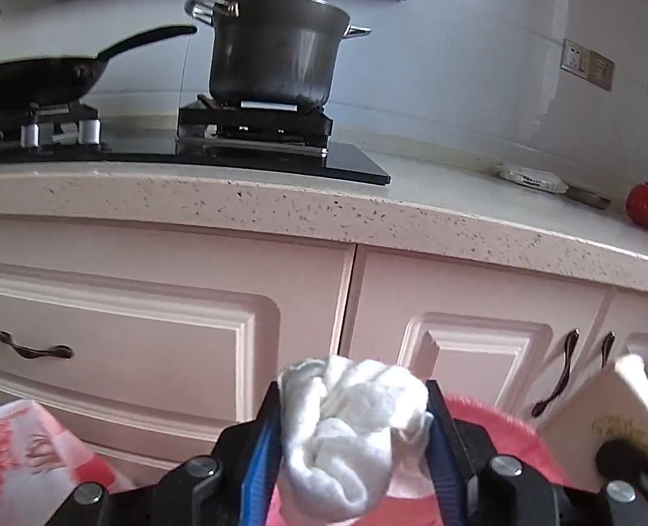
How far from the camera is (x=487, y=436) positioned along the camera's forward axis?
3.40 inches

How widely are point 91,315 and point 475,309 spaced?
1.323 ft

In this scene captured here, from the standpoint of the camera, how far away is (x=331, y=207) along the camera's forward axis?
0.305 m

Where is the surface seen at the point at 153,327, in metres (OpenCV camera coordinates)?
(-0.177, 0.063, 0.375)

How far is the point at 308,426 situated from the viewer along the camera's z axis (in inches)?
3.76

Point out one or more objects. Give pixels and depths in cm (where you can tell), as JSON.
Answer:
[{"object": "crumpled white tissue", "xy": [347, 438], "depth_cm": 9.1}, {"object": "pink-lined trash bin", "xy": [520, 450]}]

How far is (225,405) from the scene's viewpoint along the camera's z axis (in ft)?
1.358

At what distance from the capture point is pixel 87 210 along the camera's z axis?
30.2 cm

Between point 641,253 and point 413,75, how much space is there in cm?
64.4

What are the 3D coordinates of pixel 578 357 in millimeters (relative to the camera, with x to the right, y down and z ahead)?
(308, 110, 398)

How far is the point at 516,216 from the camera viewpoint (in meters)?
0.352

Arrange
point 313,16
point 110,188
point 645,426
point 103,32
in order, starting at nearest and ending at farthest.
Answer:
point 645,426 → point 110,188 → point 313,16 → point 103,32

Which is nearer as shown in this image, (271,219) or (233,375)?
(271,219)

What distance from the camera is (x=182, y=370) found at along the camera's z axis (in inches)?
15.55

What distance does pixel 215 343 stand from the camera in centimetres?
38.2

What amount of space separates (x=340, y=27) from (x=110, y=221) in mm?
419

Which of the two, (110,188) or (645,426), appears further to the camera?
(110,188)

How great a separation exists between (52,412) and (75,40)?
875 millimetres
